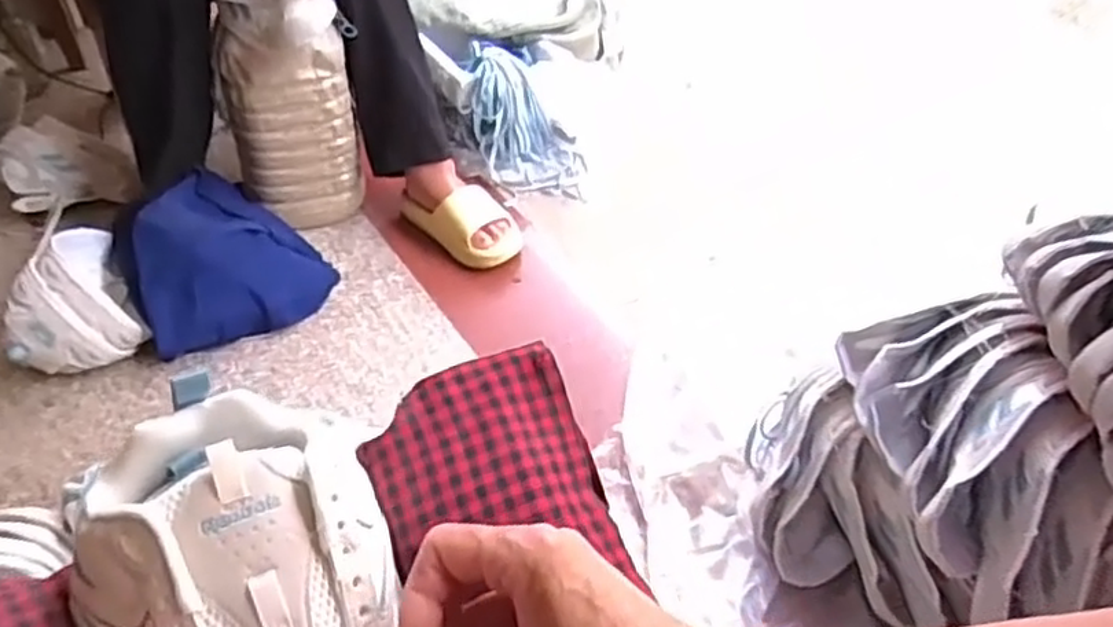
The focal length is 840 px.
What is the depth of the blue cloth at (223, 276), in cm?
117.6
